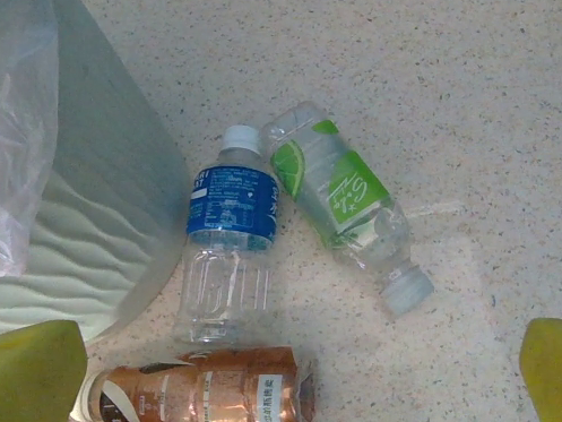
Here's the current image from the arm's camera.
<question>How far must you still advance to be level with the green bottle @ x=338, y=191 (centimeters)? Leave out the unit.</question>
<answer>19.2</answer>
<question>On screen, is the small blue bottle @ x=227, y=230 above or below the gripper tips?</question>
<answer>above</answer>
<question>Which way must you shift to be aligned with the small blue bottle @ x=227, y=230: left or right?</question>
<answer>left</answer>
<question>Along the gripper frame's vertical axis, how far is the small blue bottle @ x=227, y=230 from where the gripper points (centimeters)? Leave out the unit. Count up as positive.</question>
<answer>-8.9</answer>
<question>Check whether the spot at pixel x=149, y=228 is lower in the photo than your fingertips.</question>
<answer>no</answer>
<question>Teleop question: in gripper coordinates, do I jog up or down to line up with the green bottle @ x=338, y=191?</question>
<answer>down</answer>
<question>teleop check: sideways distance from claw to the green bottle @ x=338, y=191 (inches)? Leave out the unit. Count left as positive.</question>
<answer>-1.1</answer>
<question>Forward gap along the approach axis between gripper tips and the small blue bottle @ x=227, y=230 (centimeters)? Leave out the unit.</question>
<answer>17.9</answer>
